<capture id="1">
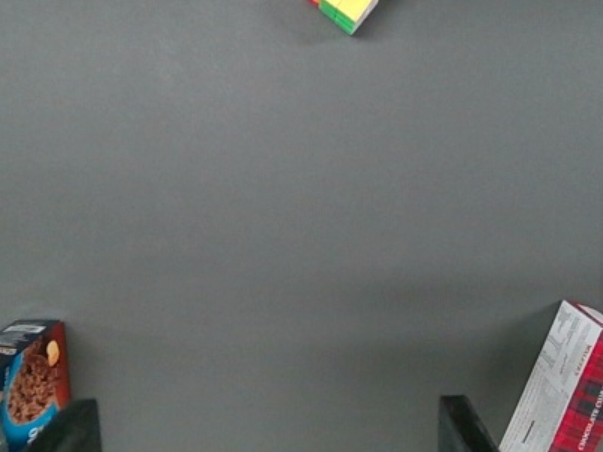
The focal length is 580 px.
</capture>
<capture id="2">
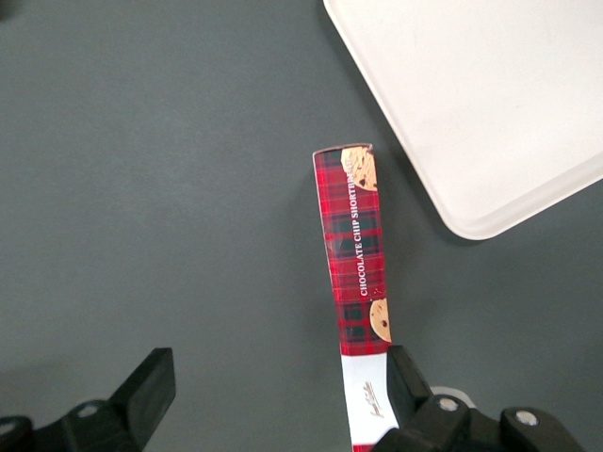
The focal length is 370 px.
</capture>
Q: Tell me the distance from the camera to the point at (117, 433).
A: 89 mm
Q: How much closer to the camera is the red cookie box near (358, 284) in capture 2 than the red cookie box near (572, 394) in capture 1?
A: 219 mm
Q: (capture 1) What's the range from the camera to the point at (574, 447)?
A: 470 mm
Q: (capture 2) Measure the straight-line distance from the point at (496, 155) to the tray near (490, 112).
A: 37 mm
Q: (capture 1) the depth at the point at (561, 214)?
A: 530 mm
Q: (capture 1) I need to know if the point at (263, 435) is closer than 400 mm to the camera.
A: no
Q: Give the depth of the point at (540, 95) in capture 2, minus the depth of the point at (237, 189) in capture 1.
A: -231 mm
